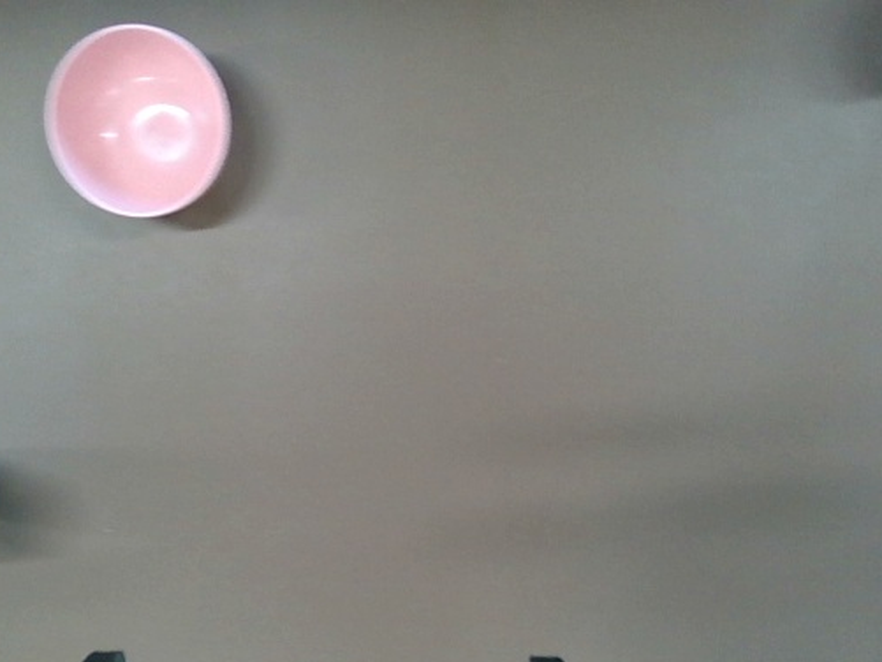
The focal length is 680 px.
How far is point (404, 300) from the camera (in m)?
0.573
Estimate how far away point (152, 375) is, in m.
0.596
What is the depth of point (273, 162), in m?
0.556
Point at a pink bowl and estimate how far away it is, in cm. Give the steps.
Position in the image: (138, 106)
Opposite edges: (44, 120), (229, 120)
Apparent span = 229 − 44 = 185 px
Actual span ≈ 14.0 cm
Distance = focal length × actual span ÷ apparent span = 680 × 14.0 ÷ 185 = 51.5 cm
